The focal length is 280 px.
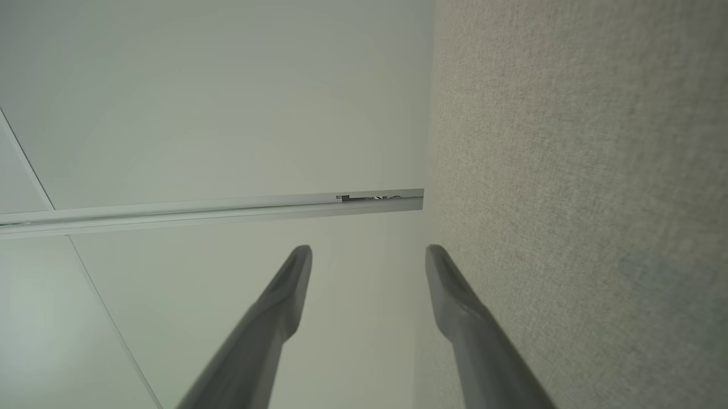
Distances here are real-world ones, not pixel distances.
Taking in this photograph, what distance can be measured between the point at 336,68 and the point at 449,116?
45.2 cm

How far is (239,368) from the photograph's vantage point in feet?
0.202

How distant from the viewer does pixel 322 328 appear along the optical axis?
0.937 metres

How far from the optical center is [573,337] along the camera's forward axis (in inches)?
5.30

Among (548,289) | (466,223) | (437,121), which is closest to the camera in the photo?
(548,289)

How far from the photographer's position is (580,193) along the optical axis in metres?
0.127

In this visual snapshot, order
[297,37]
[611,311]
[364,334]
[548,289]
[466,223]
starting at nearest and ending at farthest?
1. [611,311]
2. [548,289]
3. [466,223]
4. [297,37]
5. [364,334]

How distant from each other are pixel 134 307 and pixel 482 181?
3.459 ft

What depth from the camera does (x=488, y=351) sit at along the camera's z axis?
0.063 m

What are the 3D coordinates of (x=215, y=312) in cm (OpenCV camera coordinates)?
(-46.7, 26.7, 87.5)

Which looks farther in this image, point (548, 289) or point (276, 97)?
point (276, 97)

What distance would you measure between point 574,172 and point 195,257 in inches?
35.02

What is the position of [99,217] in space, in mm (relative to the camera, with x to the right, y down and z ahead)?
(-702, -27, 721)

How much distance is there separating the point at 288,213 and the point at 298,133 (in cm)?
21.6

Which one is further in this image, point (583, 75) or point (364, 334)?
point (364, 334)

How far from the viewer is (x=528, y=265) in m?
0.163

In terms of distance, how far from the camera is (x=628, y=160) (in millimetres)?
105

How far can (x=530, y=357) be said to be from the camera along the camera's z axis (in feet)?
0.542

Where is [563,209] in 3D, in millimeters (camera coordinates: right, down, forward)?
(98, -9, 137)

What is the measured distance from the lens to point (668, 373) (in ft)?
0.311

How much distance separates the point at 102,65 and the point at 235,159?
324 millimetres

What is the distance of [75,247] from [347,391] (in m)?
0.990
